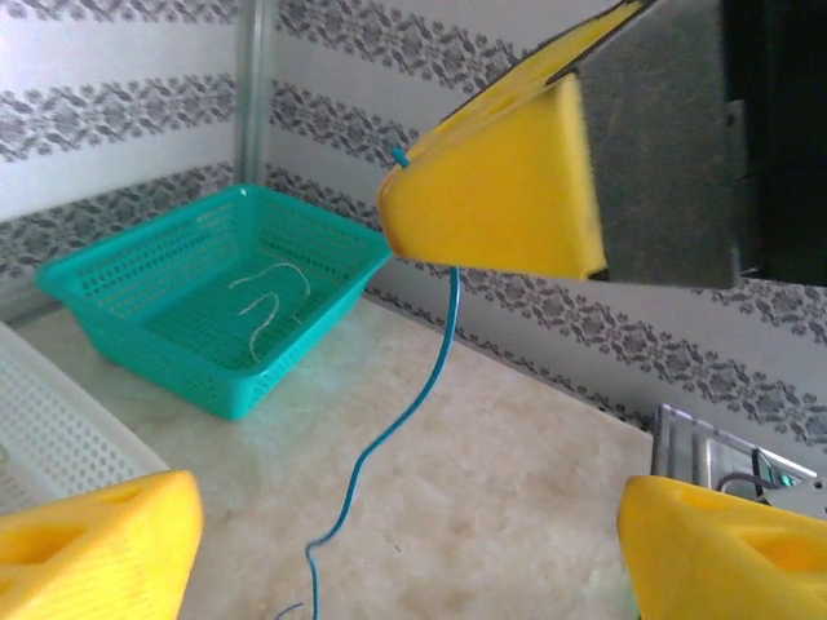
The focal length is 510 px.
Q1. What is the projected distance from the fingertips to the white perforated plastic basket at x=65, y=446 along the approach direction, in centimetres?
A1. 24.0 centimetres.

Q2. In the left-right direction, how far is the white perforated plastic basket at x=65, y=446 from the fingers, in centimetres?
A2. 27.1 centimetres left.

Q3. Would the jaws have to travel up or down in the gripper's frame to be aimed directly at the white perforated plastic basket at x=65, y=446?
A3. Down.

